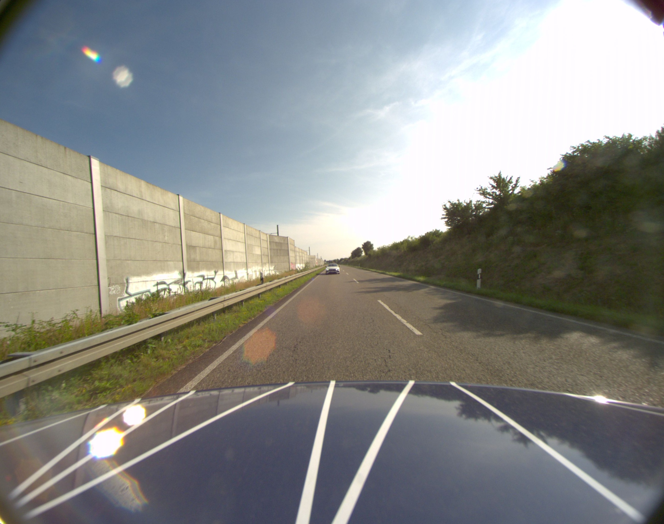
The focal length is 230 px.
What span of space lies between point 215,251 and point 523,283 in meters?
19.5

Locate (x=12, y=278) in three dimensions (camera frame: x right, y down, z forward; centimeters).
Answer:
(-925, 41, 673)

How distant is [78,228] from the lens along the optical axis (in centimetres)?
853

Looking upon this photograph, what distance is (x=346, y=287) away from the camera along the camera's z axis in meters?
15.1

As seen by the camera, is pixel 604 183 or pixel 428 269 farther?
pixel 428 269

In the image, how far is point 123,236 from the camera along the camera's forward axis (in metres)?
10.3

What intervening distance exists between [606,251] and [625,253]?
0.70 metres

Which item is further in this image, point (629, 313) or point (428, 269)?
point (428, 269)

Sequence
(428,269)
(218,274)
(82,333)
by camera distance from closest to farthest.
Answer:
(82,333) < (218,274) < (428,269)

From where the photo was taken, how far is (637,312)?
21.6 ft

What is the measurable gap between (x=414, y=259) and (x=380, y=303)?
80.7ft

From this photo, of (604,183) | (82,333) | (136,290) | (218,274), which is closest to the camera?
(82,333)

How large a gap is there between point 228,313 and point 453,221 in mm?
25276

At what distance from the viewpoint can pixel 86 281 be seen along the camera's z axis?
28.4ft

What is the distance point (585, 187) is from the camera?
1210 centimetres

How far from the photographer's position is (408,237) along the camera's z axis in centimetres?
3657

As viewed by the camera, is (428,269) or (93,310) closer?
(93,310)

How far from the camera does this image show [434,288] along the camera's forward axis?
1314 cm

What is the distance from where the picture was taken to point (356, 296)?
11.1 m

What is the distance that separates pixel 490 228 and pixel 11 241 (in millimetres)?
26328

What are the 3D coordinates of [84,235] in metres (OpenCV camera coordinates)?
(-9.31, -1.11, 8.74)

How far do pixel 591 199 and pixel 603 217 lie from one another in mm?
1031

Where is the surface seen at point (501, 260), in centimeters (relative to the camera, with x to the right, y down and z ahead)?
(1050, -26, 1457)
